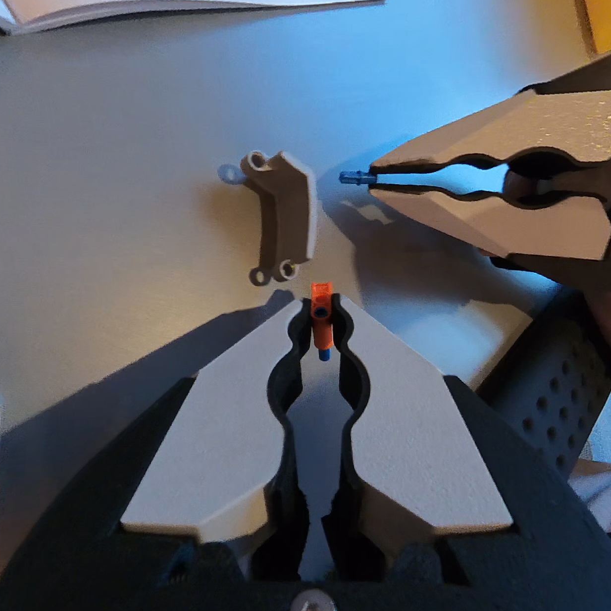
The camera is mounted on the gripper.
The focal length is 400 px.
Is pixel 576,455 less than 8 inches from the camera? no
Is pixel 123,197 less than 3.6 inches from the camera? no
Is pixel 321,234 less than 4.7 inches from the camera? no
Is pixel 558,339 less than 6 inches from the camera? no
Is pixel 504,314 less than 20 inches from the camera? yes
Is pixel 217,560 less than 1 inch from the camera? no
